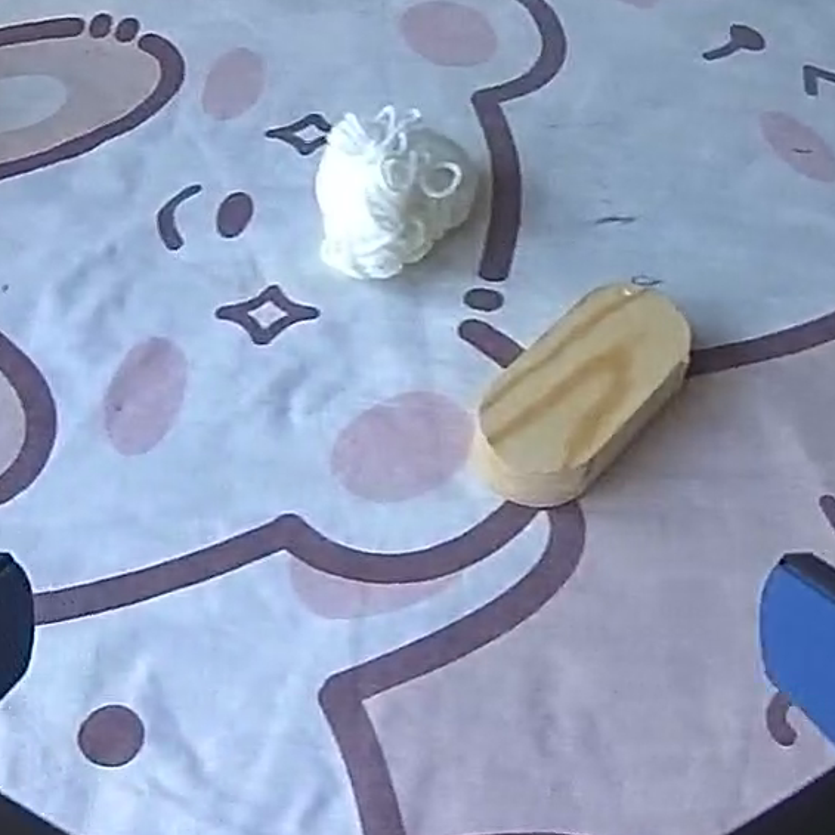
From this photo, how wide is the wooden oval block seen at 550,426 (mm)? 48 mm
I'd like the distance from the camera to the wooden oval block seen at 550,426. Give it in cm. 35.8 cm
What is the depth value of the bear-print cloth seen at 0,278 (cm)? 42.8 cm
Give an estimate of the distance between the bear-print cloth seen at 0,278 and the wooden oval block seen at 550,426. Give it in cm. 22.8 cm
